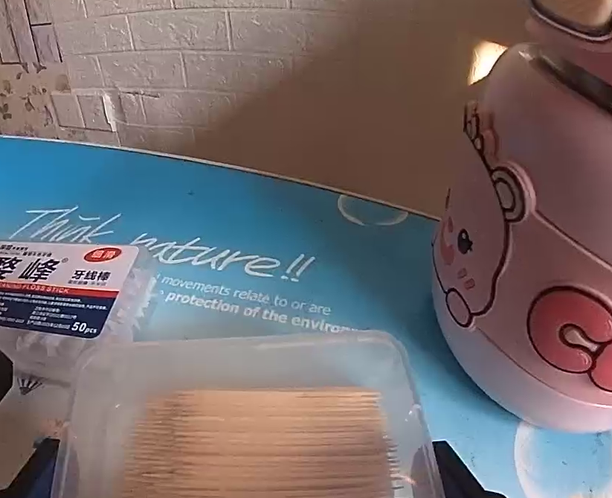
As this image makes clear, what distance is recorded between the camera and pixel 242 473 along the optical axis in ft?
0.34

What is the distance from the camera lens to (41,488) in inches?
3.07

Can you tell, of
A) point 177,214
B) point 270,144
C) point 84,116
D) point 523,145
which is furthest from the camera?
point 84,116

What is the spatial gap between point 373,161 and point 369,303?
0.58 metres

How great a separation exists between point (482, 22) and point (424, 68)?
111 millimetres

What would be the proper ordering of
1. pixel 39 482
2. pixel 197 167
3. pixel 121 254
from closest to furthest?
pixel 39 482
pixel 121 254
pixel 197 167

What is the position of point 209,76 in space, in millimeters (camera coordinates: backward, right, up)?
(-720, -154, 296)

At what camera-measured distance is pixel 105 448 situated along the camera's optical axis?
0.350ft

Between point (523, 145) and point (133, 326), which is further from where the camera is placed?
point (133, 326)

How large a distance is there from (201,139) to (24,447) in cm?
75.6

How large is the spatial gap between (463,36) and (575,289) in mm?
554

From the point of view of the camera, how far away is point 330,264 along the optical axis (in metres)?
0.19

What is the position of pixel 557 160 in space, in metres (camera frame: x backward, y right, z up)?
(-0.091, 0.057, 0.022)

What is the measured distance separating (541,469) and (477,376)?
4.0 centimetres

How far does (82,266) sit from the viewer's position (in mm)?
146

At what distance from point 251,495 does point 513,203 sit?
9.6cm

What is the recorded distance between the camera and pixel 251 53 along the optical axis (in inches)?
26.32

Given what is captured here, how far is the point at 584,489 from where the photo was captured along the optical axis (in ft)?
0.38

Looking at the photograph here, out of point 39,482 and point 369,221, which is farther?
point 369,221

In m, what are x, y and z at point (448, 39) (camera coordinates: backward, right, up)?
(-0.550, 0.197, 0.285)

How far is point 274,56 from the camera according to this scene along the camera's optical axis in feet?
2.17

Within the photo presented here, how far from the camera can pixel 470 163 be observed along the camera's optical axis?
0.12 metres

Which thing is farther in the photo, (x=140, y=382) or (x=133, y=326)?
(x=133, y=326)
